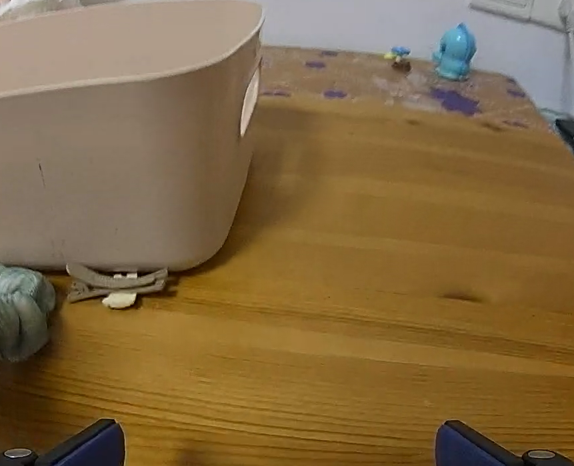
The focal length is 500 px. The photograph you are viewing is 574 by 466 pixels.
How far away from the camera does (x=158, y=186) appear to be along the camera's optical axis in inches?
9.14

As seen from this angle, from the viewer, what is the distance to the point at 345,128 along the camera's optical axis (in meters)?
0.448

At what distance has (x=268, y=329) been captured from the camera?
24.9 centimetres

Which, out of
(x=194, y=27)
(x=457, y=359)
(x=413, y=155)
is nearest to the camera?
(x=457, y=359)

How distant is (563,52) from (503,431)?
62.9 centimetres

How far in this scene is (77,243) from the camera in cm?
25.3

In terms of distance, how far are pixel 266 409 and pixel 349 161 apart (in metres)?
0.236

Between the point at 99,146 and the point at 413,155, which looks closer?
the point at 99,146

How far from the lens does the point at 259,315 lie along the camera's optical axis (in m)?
0.257

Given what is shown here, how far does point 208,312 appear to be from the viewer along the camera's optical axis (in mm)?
257

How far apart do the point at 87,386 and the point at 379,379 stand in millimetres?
140

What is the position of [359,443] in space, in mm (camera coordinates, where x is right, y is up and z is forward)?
(31, -89, 198)

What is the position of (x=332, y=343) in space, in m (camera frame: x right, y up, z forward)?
(0.023, -0.054, 0.243)

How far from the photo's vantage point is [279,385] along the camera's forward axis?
222 mm

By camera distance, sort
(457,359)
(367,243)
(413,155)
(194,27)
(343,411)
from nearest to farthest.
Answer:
(343,411), (457,359), (367,243), (194,27), (413,155)

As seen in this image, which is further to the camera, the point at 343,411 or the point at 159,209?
the point at 159,209

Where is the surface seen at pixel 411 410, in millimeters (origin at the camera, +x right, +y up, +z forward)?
(57, -80, 212)

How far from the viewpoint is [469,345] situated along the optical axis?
0.244 metres

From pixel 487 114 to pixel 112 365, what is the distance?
1.502 feet

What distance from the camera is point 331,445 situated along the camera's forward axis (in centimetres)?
19.7

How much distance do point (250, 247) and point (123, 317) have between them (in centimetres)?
8.9

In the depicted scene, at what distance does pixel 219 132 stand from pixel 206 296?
8.9 centimetres

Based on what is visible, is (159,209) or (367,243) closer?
(159,209)
